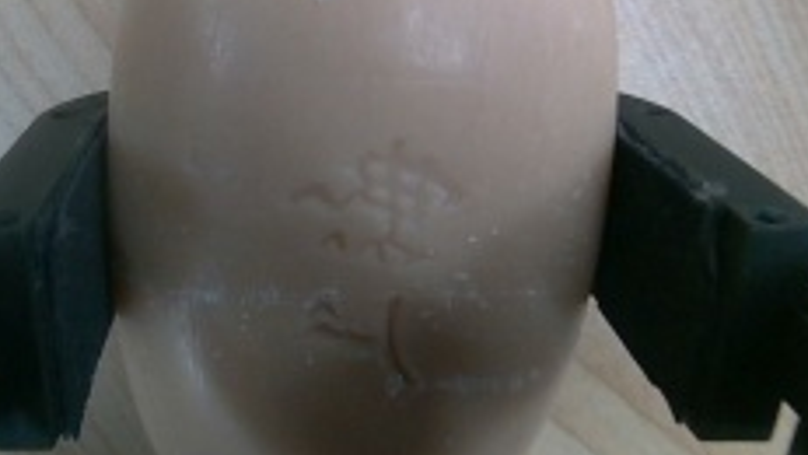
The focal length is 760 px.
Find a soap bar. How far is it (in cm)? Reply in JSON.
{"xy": [362, 127], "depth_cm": 7.3}
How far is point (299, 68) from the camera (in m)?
0.072
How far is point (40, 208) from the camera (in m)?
0.070
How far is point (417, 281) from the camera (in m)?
0.078
